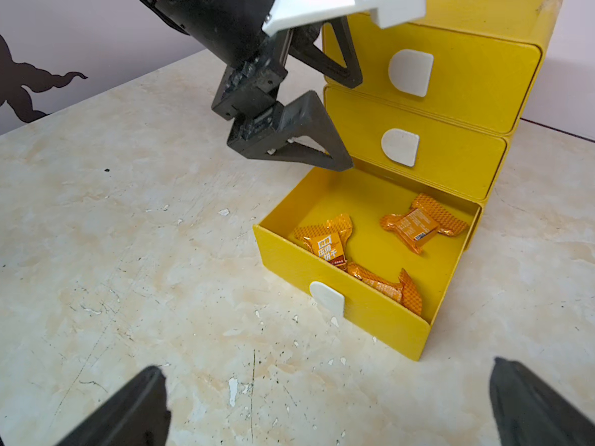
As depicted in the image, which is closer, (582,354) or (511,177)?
(582,354)

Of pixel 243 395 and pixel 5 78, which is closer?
pixel 243 395

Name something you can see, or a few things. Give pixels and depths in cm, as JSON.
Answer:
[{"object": "drawer", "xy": [462, 70], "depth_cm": 25.7}]

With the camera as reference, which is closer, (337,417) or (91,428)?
(91,428)

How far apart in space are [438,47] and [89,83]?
74.2 cm

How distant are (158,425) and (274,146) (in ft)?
0.57

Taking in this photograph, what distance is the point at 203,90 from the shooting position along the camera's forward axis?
0.68m

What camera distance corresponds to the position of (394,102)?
31.2 centimetres

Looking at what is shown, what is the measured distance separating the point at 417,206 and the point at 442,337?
0.492 feet

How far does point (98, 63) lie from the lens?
730mm

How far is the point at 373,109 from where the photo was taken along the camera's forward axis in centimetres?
33.2

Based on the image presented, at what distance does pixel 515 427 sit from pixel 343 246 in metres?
0.31

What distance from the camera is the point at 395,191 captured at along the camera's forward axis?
0.45 metres

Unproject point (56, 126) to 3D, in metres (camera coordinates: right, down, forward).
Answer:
(-0.411, -0.158, 0.619)

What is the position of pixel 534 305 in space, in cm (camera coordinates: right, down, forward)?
(24.3, 7.9, 33.3)

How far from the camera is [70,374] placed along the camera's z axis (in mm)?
341

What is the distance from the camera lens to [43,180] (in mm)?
524

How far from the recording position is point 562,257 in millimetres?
364
